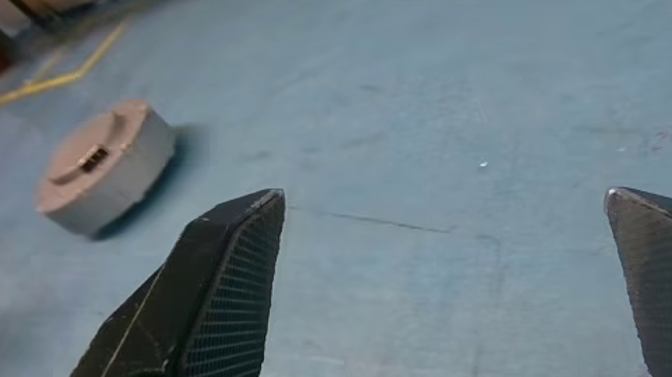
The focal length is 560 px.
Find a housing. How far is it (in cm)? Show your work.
Location: (106, 165)
Opposite edges: (52, 220), (158, 114)
Size in the image = √((158 − 52)² + (220 − 114)²) = 150 px
Real size ≈ 8.7 cm
Distance = focal length × real size / size in the image = 560 × 8.7 / 150 = 32.5 cm
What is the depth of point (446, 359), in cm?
17.4
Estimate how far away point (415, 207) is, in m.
0.223
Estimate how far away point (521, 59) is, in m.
0.249
